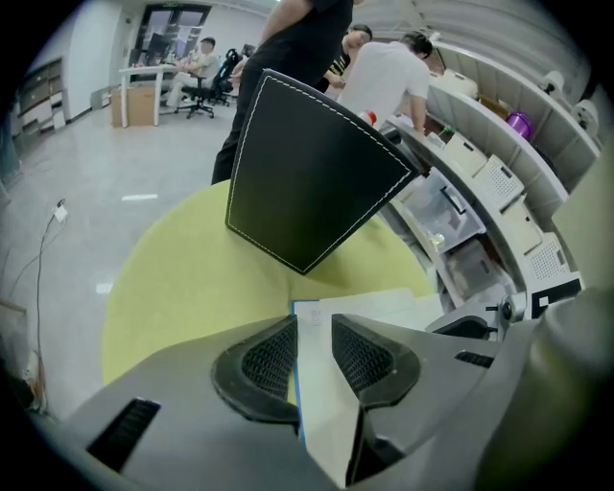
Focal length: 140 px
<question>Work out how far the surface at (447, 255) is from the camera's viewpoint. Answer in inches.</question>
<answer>About 27.5 in</answer>
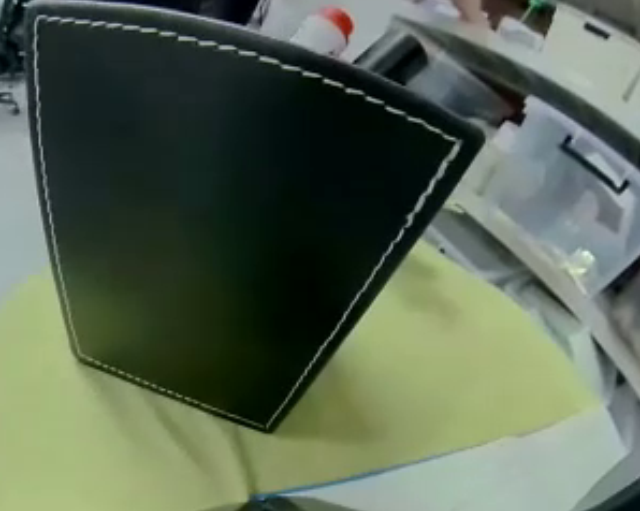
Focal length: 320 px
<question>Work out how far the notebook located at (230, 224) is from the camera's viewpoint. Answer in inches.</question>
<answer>About 2.7 in</answer>
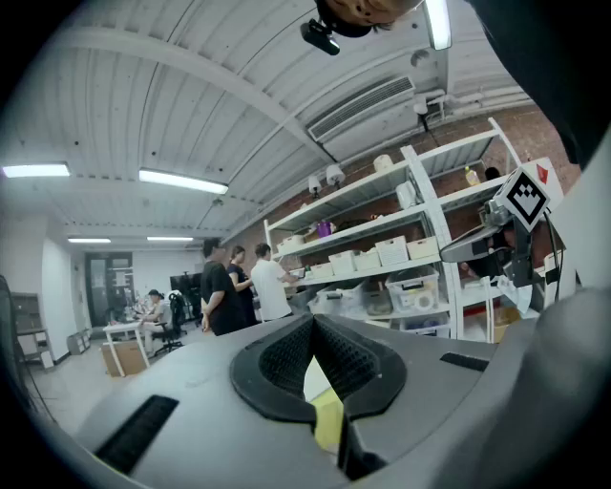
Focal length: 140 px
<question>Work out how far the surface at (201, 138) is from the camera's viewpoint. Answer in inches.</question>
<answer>About 51.7 in</answer>
